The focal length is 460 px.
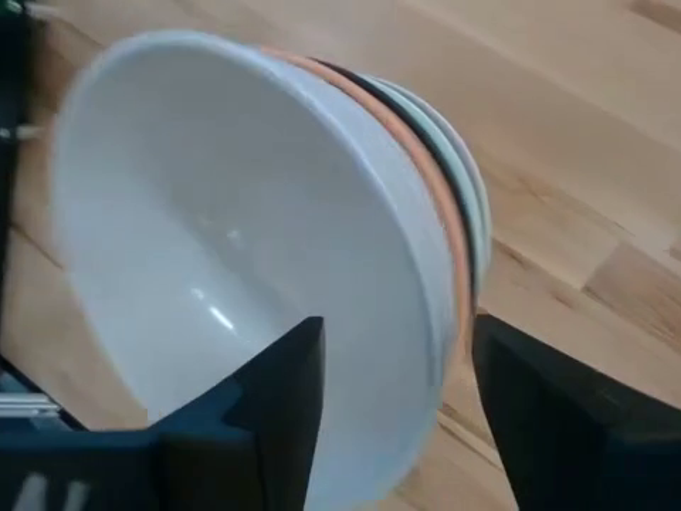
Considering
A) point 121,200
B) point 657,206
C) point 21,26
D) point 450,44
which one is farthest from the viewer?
point 21,26

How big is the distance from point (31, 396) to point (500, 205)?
0.588 m

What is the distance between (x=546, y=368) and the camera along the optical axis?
0.248ft

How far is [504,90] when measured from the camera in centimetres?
26.2

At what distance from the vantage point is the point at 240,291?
20.3 cm

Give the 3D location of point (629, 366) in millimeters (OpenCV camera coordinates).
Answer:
(179, 69, 277)

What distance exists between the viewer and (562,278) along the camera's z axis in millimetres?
281

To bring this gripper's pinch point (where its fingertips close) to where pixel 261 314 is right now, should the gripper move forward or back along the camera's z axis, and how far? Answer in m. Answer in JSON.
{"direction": "forward", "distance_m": 0.092}

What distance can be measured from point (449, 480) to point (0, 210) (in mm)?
516

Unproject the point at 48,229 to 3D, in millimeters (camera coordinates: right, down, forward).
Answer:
(-298, -27, 482)

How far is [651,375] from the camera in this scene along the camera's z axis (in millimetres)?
271

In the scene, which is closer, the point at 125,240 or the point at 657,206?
the point at 125,240

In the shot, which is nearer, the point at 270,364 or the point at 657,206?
the point at 270,364

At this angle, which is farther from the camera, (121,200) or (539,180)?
(539,180)

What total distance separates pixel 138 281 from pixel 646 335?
28.1 cm

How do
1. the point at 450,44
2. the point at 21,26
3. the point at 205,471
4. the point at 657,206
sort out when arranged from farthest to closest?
1. the point at 21,26
2. the point at 450,44
3. the point at 657,206
4. the point at 205,471

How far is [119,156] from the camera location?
6.93 inches

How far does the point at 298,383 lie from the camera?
0.078 meters

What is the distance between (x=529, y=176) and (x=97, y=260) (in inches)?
9.01

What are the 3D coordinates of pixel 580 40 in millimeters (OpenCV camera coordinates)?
(130, -116, 241)

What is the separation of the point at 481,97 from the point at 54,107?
0.378 m

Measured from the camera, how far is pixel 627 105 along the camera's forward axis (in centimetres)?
23.8

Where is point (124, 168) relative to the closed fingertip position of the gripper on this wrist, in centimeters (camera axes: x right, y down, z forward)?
(-9.8, -5.2, 7.1)

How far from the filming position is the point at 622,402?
0.063 metres

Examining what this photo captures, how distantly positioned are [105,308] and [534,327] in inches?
9.78

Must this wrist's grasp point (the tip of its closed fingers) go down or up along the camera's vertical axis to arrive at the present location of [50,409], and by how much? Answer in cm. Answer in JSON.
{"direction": "down", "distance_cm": 16.9}

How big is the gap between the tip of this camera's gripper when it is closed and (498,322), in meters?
0.022
